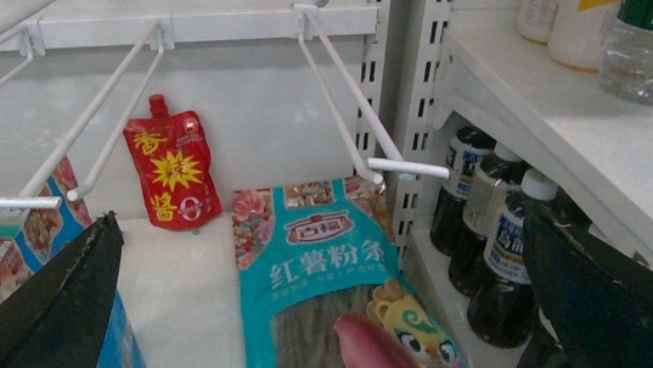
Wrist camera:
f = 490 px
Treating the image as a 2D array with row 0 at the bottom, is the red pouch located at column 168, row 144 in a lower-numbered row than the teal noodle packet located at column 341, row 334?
no
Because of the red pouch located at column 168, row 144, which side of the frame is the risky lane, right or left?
left
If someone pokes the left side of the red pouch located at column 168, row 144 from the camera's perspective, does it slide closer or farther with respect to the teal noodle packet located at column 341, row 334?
closer
